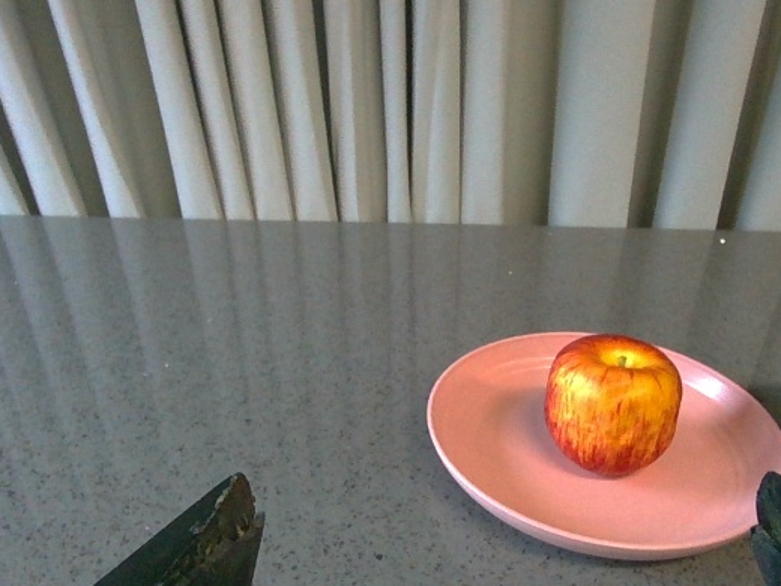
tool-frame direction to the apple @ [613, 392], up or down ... down
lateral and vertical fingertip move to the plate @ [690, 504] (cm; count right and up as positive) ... [11.9, -15.0]
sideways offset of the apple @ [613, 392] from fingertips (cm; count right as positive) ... 7.5
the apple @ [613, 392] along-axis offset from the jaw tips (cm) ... 16.5
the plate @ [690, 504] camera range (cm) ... 30.6
